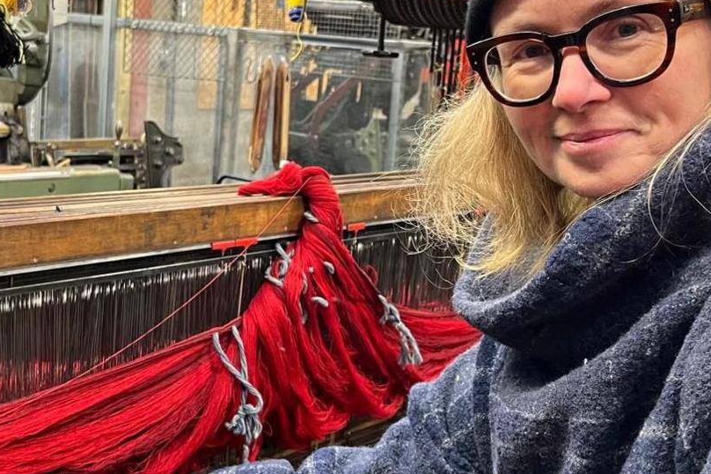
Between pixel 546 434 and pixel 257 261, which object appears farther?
pixel 257 261

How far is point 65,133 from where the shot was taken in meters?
8.06

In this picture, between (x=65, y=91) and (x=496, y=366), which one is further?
(x=65, y=91)

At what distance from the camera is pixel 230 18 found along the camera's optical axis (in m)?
8.95

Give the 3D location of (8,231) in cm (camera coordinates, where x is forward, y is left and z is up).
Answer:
(165, 55, 1)

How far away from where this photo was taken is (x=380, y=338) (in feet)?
7.67

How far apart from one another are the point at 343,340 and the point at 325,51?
5.29 metres

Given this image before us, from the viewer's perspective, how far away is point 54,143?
4.47 m

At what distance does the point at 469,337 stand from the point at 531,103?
1.73 m

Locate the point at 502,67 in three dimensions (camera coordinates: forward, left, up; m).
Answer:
(1.08, -0.15, 0.17)

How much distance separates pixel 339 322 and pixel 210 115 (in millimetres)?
6238

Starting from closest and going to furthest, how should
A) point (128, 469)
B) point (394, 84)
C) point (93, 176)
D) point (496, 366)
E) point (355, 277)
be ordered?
1. point (496, 366)
2. point (128, 469)
3. point (355, 277)
4. point (93, 176)
5. point (394, 84)

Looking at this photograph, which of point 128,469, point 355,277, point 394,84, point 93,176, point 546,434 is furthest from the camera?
point 394,84

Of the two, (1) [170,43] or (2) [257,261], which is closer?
(2) [257,261]

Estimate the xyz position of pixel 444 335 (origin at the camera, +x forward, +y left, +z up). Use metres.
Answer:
(2.62, -0.22, -0.24)

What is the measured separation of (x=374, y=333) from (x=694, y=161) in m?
1.45

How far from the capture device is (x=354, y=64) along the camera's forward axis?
23.7 feet

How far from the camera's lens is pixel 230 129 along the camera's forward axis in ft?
24.8

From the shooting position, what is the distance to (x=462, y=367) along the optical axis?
1412mm

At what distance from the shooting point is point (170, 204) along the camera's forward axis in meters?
1.97

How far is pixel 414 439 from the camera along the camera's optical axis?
139 cm

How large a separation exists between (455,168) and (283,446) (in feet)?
3.45

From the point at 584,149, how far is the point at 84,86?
24.1 ft
